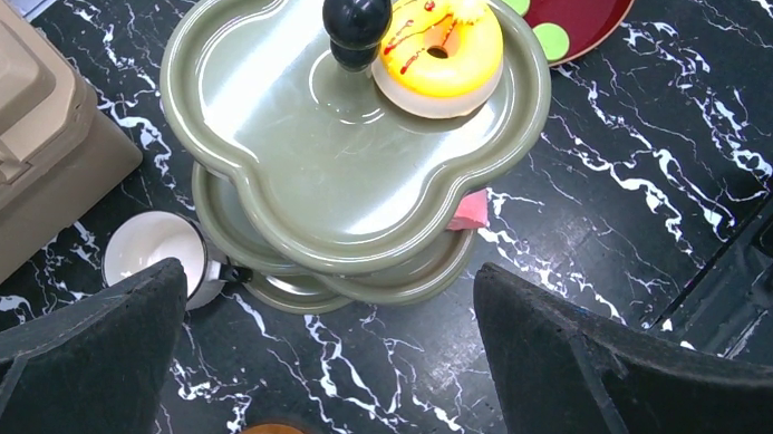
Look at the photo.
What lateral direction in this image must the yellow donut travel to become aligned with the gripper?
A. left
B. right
A
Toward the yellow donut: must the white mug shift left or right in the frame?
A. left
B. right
B
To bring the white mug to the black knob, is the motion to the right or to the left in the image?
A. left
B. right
B
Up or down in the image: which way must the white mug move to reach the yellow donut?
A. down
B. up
B
